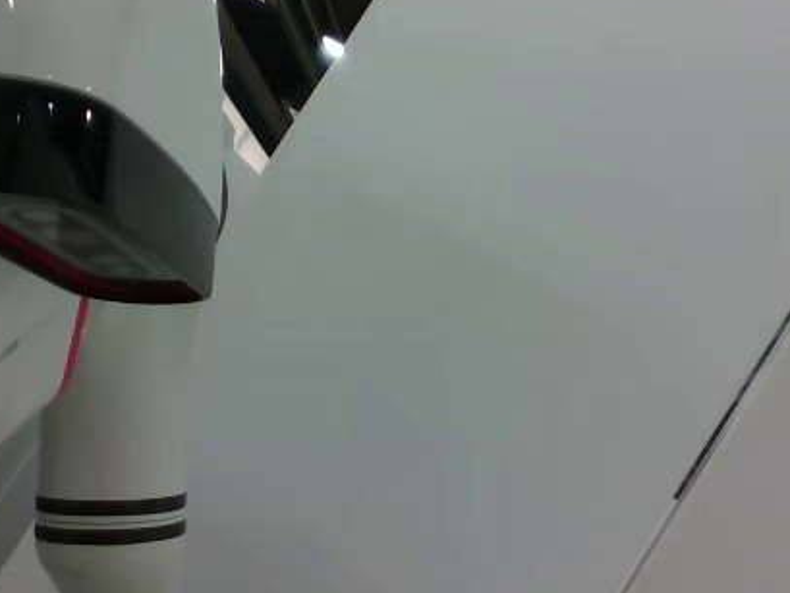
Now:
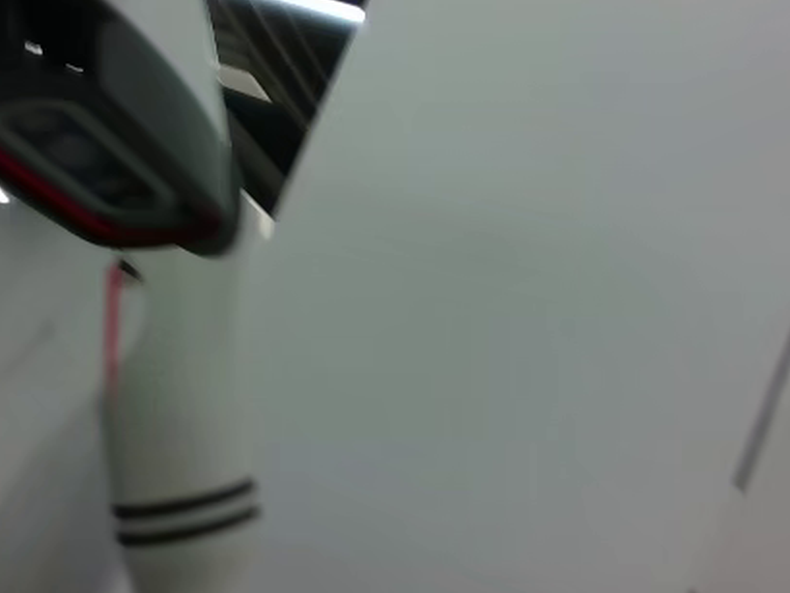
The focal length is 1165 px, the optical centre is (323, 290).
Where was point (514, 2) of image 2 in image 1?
[528, 17]
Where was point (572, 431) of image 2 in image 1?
[502, 453]
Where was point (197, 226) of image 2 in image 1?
[179, 292]
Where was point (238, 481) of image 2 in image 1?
[168, 498]
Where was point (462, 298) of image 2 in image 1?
[421, 303]
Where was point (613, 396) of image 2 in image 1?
[547, 427]
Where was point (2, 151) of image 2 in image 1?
[2, 229]
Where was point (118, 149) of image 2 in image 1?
[116, 241]
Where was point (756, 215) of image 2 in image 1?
[719, 278]
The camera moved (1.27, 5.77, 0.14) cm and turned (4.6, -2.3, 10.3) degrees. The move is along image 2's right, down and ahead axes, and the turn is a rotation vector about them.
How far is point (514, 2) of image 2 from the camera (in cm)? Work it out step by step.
Same point in image 1: (528, 17)
Lens distortion: small
Corrected for the turn = (528, 17) rotated by (-4.6, 2.3, -10.3) degrees = (529, 76)
Parallax in y = 76 - 2 = 74 px
Pixels from centre = 76 - 290 = -214 px
Depth = (focal length · move down - pixels from centre · move ahead) / parallax = (1165 · 5.77 - (-214) · 0.14) / 74 = (6722.05 - (-29.96)) / 74 = 6752.01 / 74 = 91.2 cm
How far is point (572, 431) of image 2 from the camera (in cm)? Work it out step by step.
Same point in image 1: (502, 453)
Lens distortion: small
Corrected for the turn = (502, 453) rotated by (-4.6, 2.3, -10.3) degrees = (588, 511)
Parallax in y = 511 - 431 = 80 px
Pixels from centre = 511 - 290 = 221 px
Depth = (focal length · move down - pixels from centre · move ahead) / parallax = (1165 · 5.77 - 221 · 0.14) / 80 = (6722.05 - 30.94) / 80 = 6691.11 / 80 = 83.6 cm
